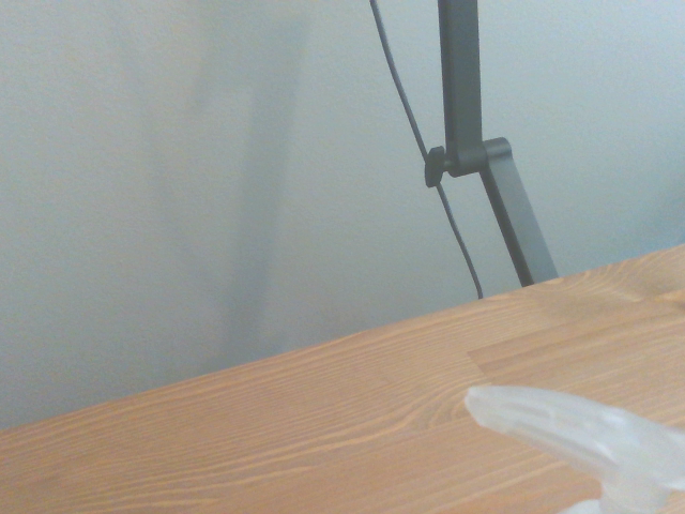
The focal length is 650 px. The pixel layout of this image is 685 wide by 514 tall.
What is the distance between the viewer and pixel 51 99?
1.828 feet

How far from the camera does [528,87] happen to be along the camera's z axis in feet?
2.455

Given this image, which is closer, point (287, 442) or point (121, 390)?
point (287, 442)

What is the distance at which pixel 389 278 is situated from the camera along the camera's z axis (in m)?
0.824

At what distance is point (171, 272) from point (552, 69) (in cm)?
48.6

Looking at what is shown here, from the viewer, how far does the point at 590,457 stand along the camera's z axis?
32.5cm

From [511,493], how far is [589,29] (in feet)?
1.954

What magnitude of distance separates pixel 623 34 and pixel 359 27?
339mm

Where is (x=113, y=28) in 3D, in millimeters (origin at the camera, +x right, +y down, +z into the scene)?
(-188, -198, 546)

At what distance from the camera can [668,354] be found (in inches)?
15.24

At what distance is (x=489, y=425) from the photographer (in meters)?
0.350

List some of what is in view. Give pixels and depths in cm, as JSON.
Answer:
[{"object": "table", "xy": [269, 427], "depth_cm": 35.0}]

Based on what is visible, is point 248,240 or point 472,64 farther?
point 248,240

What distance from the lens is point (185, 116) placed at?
610 millimetres

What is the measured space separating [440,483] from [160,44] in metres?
0.438

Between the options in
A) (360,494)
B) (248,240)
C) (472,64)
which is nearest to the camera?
(360,494)

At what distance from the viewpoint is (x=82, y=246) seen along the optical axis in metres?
0.641

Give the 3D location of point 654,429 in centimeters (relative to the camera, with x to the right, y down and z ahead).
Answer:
(16.3, 8.6, 33.9)
